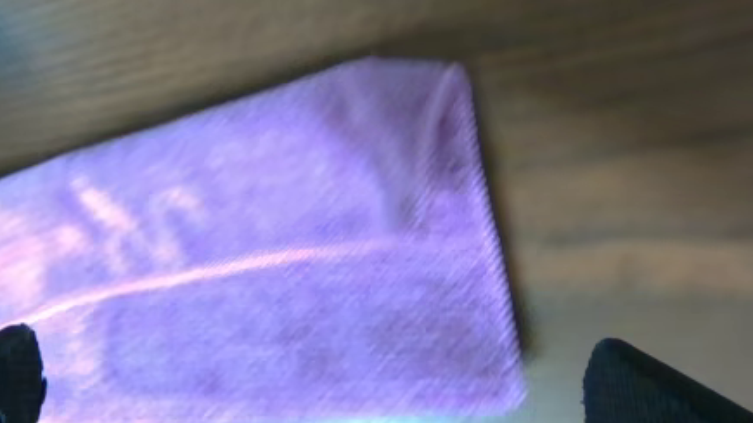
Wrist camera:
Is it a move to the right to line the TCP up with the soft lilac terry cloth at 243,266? no
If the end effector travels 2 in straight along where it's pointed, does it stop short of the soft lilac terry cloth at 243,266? yes
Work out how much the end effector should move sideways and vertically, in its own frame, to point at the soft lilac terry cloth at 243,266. left by 1.0 in; down by 2.1 in
